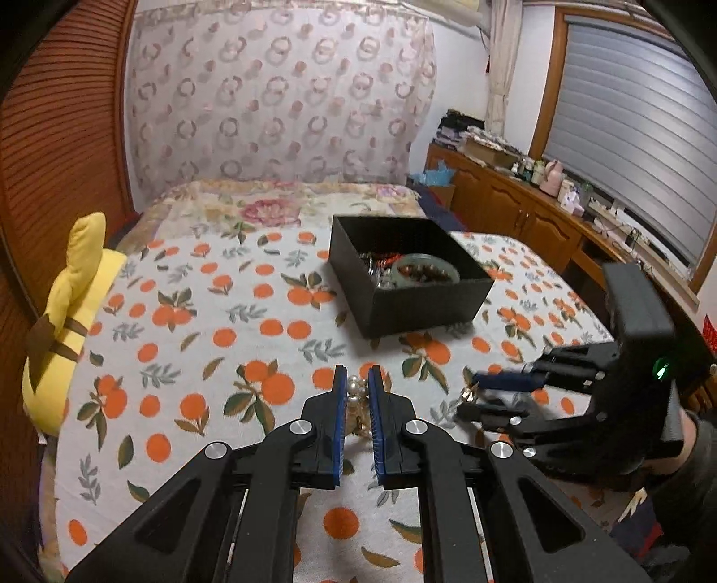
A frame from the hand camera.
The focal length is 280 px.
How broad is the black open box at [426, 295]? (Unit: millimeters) Roughly 156 mm
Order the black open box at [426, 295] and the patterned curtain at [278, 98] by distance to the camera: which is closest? The black open box
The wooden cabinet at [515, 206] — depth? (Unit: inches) Roughly 54.6 in
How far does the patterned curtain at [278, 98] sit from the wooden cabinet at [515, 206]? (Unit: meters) Roughly 1.727 m
